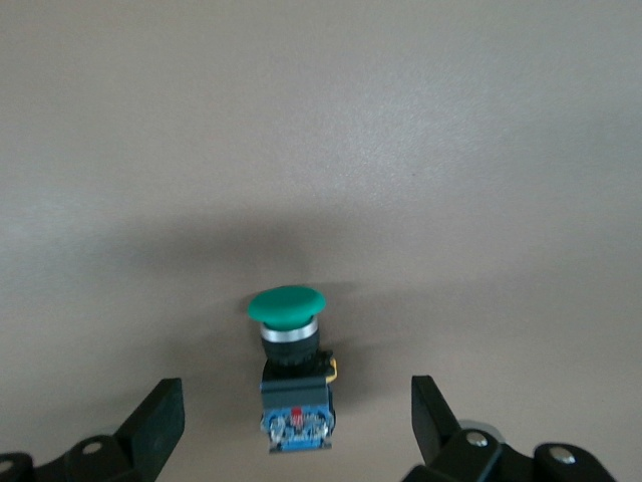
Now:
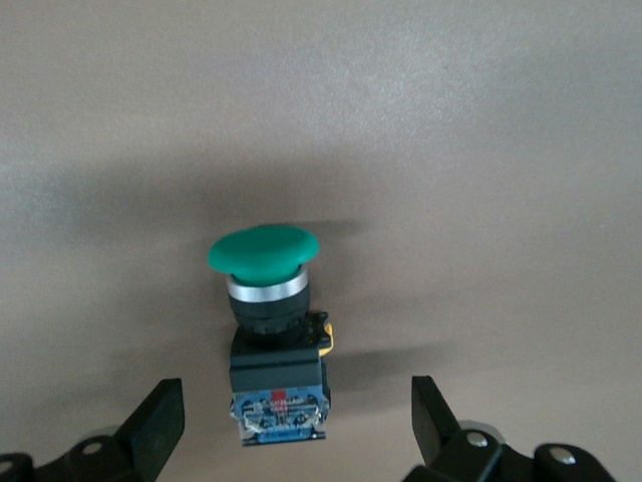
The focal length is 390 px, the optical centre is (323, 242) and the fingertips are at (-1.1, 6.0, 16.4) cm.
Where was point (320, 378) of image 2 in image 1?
[327, 399]
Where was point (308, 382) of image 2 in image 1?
[318, 401]
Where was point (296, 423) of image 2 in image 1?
[309, 434]
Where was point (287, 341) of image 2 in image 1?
[303, 371]
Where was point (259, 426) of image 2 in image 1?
[281, 437]
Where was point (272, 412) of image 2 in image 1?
[291, 425]
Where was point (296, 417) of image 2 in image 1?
[309, 429]
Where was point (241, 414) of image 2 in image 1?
[268, 427]
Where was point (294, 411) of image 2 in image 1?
[308, 424]
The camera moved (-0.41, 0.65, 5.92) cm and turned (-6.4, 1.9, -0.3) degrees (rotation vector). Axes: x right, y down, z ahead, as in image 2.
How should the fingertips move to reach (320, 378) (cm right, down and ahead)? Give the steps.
In image 1: (327, 399)
Lens distortion: small
Corrected for the turn = (327, 399) rotated by (6.4, -1.9, 0.3) degrees = (313, 350)
Shift in y = 350 - 378 = -28 px
Pixels from centre = 350 - 242 = 108 px
Depth = (focal length * move down - pixels from centre * move ahead) / shift = (390 * 0.65 - 108 * 5.92) / (-28) = (253.5 - 639.36) / (-28) = -385.86 / (-28) = 13.8 cm
Right of the camera = (x - centre x) * depth / focal length = (320 - 323) * 13.8 / 390 = -0.1 cm
Down from the camera = (y - centre y) * depth / focal length = (378 - 242) * 13.8 / 390 = 4.8 cm
Offset = (right, down, depth) - fingertips = (-0.1, 4.8, 13.8) - (-1.1, 6.0, 16.4) = (1.0, -1.2, -2.6) cm
Would the fingertips close on that exact spot? maybe
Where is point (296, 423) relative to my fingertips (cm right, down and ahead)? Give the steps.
In image 1: (309, 434)
Lens distortion: small
Corrected for the turn = (309, 434) rotated by (6.4, -1.9, 0.3) degrees = (296, 383)
Shift in y = 383 - 423 = -40 px
Pixels from centre = 383 - 242 = 141 px
Depth = (focal length * move down - pixels from centre * move ahead) / shift = (390 * 0.65 - 141 * 5.92) / (-40) = (253.5 - 834.72) / (-40) = -581.22 / (-40) = 14.5 cm
Right of the camera = (x - centre x) * depth / focal length = (296 - 323) * 14.5 / 390 = -1.0 cm
Down from the camera = (y - centre y) * depth / focal length = (423 - 242) * 14.5 / 390 = 6.7 cm
Offset = (right, down, depth) - fingertips = (-1.0, 6.7, 14.5) - (-1.1, 6.0, 16.4) = (0.1, 0.7, -1.9) cm
Would the fingertips close on that exact spot? yes
